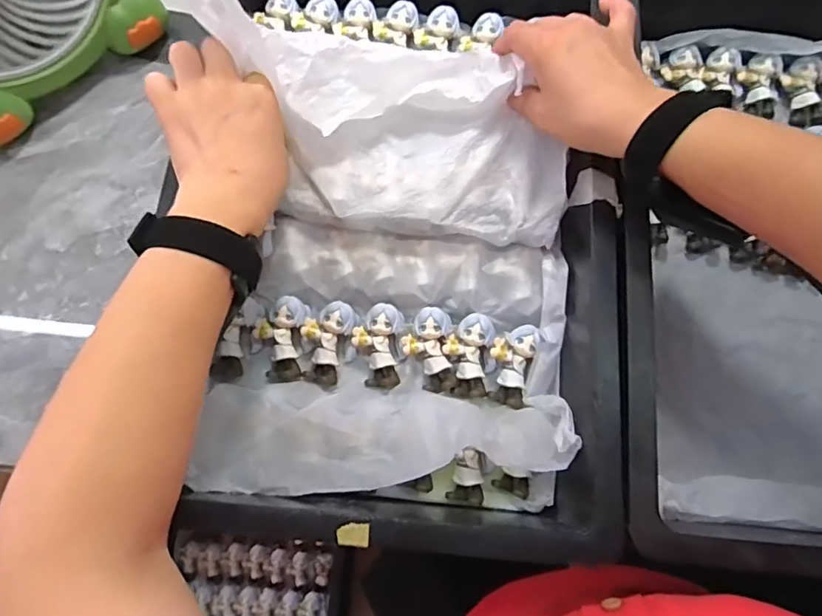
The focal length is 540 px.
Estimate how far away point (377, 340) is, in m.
0.399
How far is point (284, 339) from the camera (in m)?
0.399
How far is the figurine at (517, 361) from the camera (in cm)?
40.4
